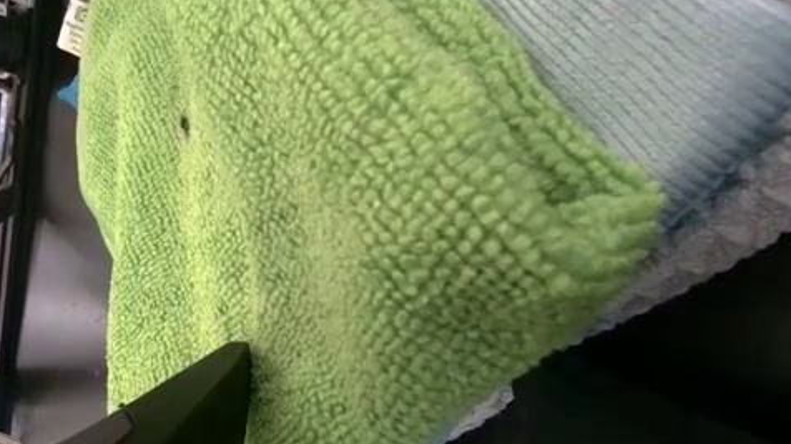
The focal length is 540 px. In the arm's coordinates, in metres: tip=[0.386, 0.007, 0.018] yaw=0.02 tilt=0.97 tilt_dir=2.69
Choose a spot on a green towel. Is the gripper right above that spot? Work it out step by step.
Green towel: at (368, 212)
Where the gripper would land: (380, 362)
Error right in the image ≈ 0.022 m (as if seen from straight overhead; perspective puts the point's pixel left of the landing spot)
Error up in the image ≈ 0.027 m
Image right, in the arm's axes = (cos(yaw), sin(yaw)) = (cos(0.02), sin(0.02)) = (1.000, 0.020)
Image up, in the arm's axes = (-sin(yaw), cos(yaw)) = (-0.020, 1.000)
Move = error right * image right + error up * image up = 0.022 * (1.000, 0.020) + 0.027 * (-0.020, 1.000) = (0.021, 0.027) m
Target = tip + move = (0.386, 0.007) + (0.021, 0.027) = (0.407, 0.034) m
Distance to move = sqrt(0.021^2 + 0.027^2) = 0.034 m
Lined up (within 0.02 m)? 0.034 >= 0.02, so no
